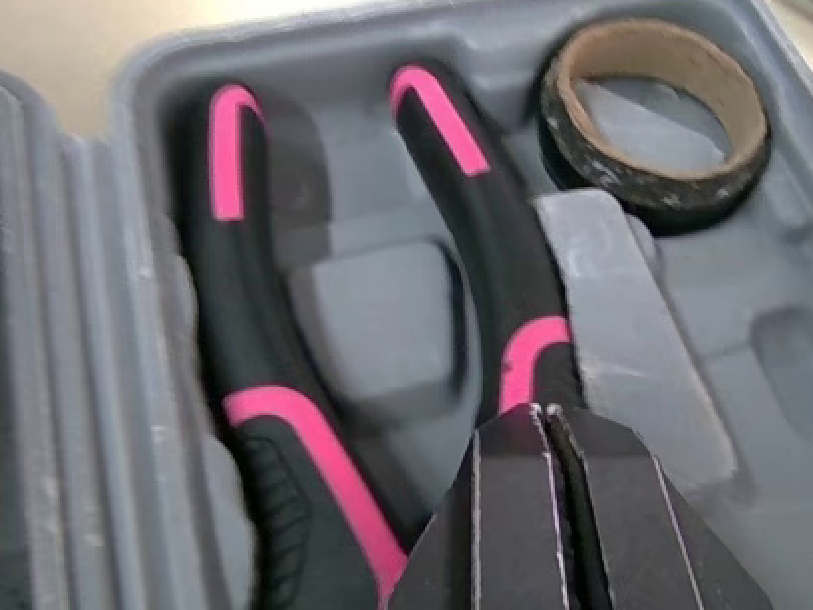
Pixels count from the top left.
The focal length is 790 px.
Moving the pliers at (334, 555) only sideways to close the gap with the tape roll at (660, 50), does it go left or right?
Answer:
right
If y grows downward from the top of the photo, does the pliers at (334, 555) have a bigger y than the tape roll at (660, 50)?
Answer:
yes
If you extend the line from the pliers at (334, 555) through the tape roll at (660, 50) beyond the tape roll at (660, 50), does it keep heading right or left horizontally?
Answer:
right
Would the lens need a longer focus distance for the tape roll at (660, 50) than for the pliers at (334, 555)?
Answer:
yes
